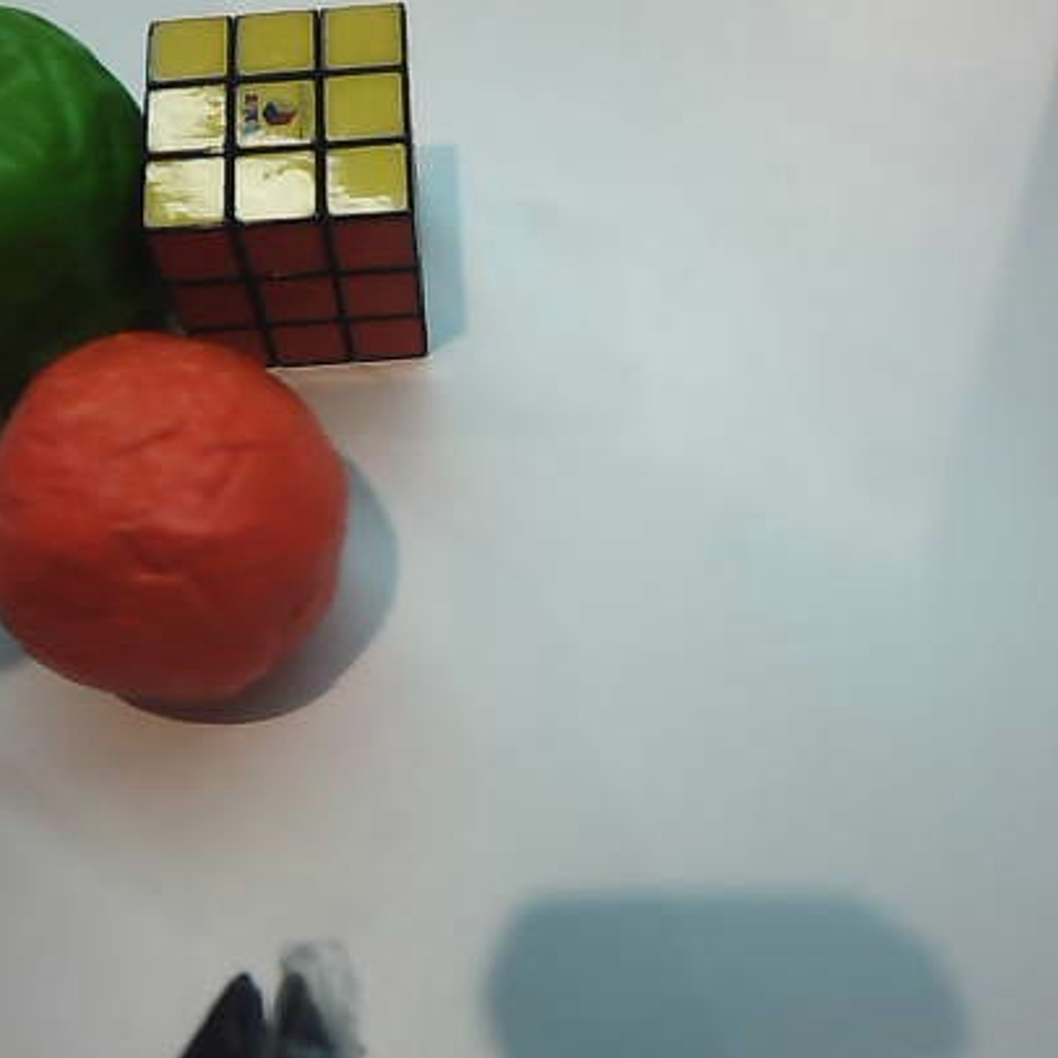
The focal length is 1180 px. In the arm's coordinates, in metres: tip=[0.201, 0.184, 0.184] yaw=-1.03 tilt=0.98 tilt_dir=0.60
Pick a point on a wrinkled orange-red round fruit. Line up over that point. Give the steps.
Wrinkled orange-red round fruit: pixel (165, 488)
Spot straight below the gripper: (401, 1047)
Error right in the picture ≈ -0.039 m
Error up in the picture ≈ 0.086 m
Picture right, in the arm's axes = (cos(yaw), sin(yaw)) = (cos(-1.03), sin(-1.03)) = (0.515, -0.857)
Picture up, in the arm's axes = (-sin(yaw), cos(yaw)) = (0.857, 0.515)
Move = error right × picture right + error up × picture up = -0.039 × (0.515, -0.857) + 0.086 × (0.857, 0.515) = (0.054, 0.078) m
New position = tip + move = (0.201, 0.184) + (0.054, 0.078) = (0.255, 0.262) m
Length of the move = √(0.054² + 0.078²) = 0.095 m
Lined up already (within 0.02 m)? 0.095 ≥ 0.02, so no
